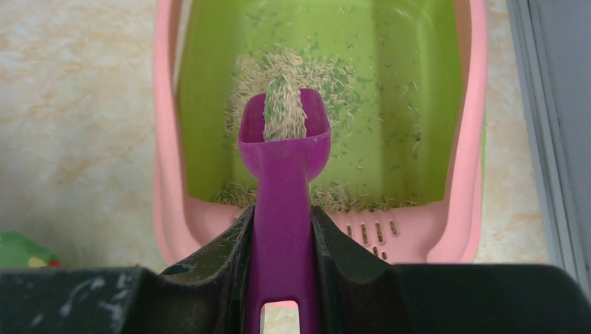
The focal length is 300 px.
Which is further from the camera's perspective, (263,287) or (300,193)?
(300,193)

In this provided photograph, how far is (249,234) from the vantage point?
4.28 inches

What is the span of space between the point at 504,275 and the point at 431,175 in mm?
322

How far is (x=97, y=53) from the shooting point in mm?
372

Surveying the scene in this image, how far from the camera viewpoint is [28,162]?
1.162 feet

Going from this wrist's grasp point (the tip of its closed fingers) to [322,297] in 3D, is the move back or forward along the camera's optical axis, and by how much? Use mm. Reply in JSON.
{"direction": "back", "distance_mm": 61}

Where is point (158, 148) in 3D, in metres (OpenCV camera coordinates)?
(-0.110, -0.016, 0.240)

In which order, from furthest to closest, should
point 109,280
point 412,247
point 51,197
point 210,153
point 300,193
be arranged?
point 51,197 > point 210,153 > point 412,247 > point 300,193 > point 109,280

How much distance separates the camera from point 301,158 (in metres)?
0.150

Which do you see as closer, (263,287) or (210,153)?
(263,287)

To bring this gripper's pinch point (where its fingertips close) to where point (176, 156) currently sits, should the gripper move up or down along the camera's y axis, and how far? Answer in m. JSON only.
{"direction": "up", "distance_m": 0.031}

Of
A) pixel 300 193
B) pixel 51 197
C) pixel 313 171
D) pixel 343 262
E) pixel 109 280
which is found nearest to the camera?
pixel 109 280

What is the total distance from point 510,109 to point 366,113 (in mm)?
173

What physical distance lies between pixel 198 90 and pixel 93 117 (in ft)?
0.515

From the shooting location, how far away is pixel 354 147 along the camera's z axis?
13.71 inches

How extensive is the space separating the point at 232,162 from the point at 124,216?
13.8 cm

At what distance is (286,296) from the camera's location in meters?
0.095

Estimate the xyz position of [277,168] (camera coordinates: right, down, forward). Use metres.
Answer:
(-0.009, 0.000, 0.143)

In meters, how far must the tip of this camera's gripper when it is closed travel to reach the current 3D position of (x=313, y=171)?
0.028

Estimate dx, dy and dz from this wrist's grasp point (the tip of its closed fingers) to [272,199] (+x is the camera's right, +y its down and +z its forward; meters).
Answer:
(-0.006, -0.008, -0.022)

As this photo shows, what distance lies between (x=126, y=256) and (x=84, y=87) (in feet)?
0.698

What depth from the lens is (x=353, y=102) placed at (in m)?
0.356

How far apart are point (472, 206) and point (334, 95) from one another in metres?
0.191

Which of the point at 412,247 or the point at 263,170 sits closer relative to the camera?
the point at 263,170

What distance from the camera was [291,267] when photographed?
0.103m

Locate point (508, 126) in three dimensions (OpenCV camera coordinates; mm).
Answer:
(252, -50, 353)

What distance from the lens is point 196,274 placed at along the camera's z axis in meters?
0.069
